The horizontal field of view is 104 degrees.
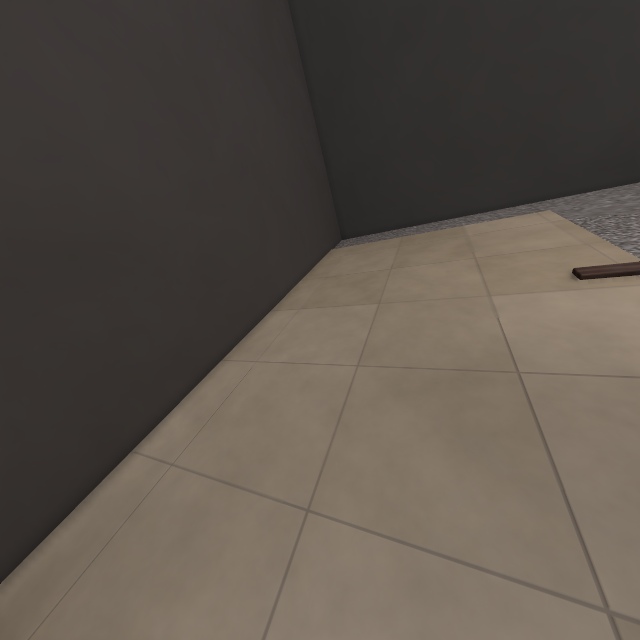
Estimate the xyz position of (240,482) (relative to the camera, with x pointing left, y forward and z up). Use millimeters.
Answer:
(158, 493, -323)

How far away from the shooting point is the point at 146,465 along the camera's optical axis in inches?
23.39

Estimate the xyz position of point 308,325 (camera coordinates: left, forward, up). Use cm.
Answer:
(4.5, 97.4, -2.2)

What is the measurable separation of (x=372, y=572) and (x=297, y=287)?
1193mm

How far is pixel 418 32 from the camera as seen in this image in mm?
1361

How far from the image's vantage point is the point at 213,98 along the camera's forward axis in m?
0.94

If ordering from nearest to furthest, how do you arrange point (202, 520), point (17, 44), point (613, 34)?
point (202, 520), point (17, 44), point (613, 34)

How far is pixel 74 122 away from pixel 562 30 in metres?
2.08

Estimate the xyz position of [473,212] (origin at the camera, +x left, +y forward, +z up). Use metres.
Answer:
(-1.059, 1.710, 0.742)

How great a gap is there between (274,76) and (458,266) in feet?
4.51

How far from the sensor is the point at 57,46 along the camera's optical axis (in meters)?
0.55

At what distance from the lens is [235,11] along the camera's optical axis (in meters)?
1.07

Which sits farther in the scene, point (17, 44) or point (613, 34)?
point (613, 34)

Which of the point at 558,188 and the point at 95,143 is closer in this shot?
the point at 95,143

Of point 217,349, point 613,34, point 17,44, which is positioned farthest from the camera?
point 613,34

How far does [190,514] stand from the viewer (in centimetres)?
46.6

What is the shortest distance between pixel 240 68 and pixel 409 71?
3.329 feet

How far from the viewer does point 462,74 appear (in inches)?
54.63

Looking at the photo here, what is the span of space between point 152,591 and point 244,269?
924 mm

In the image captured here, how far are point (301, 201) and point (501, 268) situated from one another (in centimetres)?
112.7

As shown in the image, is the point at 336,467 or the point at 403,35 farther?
the point at 403,35

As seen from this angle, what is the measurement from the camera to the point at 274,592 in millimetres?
342

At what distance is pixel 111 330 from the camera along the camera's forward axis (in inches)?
24.37
